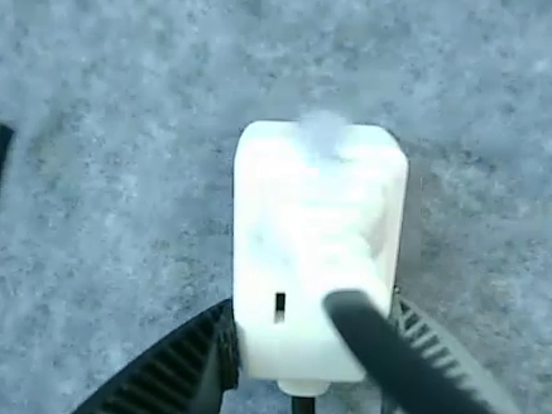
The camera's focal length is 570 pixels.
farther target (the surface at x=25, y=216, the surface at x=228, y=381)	The surface at x=25, y=216.
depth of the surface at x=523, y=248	11.6 centimeters.
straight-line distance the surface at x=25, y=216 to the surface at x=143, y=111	4.3 centimeters.
